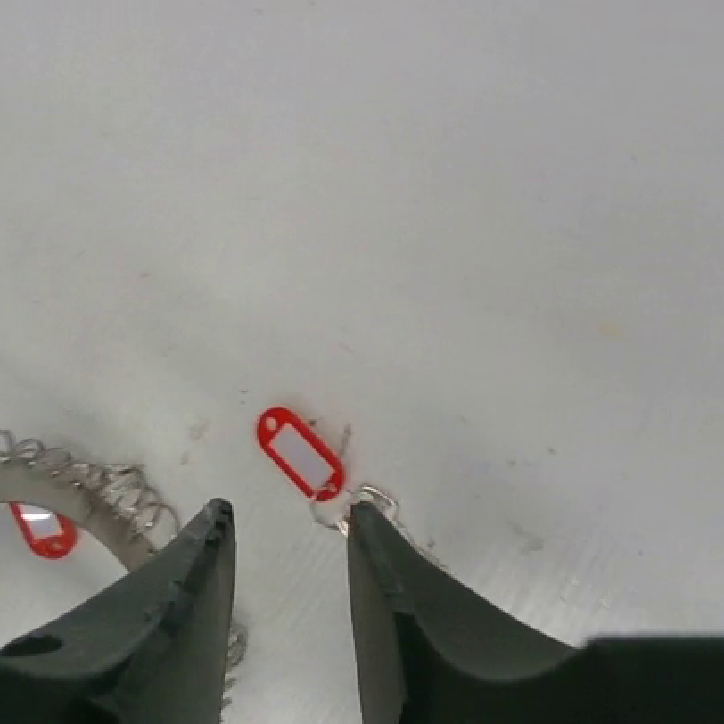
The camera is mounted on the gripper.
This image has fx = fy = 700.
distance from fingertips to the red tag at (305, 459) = 15.4 cm
